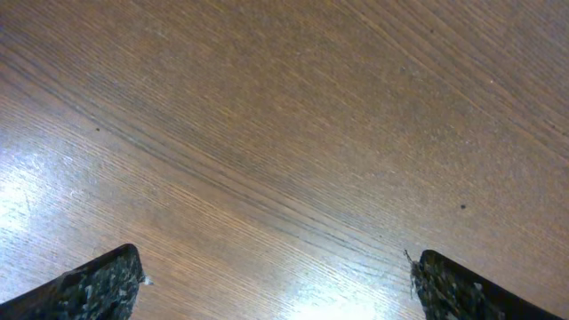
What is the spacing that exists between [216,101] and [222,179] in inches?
2.37

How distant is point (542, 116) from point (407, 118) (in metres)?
0.115

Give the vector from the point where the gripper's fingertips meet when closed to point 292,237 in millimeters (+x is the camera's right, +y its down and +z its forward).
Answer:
(7, 32, 149)

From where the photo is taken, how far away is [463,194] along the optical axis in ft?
0.804

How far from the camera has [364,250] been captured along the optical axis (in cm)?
25.1

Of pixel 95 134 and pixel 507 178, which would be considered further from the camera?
pixel 507 178

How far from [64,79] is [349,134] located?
21.4 cm

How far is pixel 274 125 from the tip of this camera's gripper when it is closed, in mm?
140

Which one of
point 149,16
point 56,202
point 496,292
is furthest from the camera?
point 56,202

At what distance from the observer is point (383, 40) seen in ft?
0.698

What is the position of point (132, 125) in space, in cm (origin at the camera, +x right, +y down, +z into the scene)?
(-11.5, -2.6, 21.5)

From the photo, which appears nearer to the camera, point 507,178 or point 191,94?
point 191,94

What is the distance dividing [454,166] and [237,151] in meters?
0.179

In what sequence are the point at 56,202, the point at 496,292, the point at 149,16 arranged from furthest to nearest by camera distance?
the point at 56,202 > the point at 149,16 > the point at 496,292

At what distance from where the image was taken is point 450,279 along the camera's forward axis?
0.079 m

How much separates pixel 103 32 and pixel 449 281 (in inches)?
9.61

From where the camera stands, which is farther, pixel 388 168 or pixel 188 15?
pixel 388 168

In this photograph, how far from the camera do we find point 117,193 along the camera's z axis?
0.742 feet

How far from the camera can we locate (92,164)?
8.65 inches

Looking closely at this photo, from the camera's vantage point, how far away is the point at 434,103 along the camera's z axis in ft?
0.740

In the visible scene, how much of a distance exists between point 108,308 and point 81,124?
182mm

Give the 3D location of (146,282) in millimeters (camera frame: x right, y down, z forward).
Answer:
(-119, 104, 245)

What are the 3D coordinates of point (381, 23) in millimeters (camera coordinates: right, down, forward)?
(71, -100, 210)

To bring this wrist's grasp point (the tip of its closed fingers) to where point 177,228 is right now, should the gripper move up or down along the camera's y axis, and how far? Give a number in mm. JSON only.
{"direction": "down", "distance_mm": 22}

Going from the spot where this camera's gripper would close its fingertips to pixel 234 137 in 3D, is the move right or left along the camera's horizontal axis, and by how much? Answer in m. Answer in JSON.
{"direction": "left", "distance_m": 0.038}

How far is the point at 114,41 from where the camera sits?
202 mm

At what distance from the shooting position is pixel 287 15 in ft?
0.672
